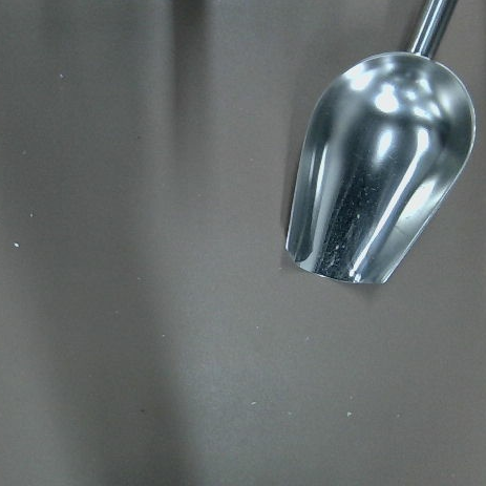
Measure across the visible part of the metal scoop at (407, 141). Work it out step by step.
True size ≈ 9.7 cm
Edges: (327, 90), (458, 174)
Size in the image = sqrt((458 - 327)^2 + (174 - 90)^2) = 156 px
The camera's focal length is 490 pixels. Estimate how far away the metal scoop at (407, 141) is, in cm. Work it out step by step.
Distance = focal length * true size / size in the image = 490 * 9.7 / 156 = 30.5 cm
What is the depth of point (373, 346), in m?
0.343
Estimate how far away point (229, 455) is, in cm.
35.3
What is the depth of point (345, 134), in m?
0.301
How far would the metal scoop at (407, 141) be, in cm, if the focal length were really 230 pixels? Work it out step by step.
Distance = focal length * true size / size in the image = 230 * 9.7 / 156 = 14.3 cm
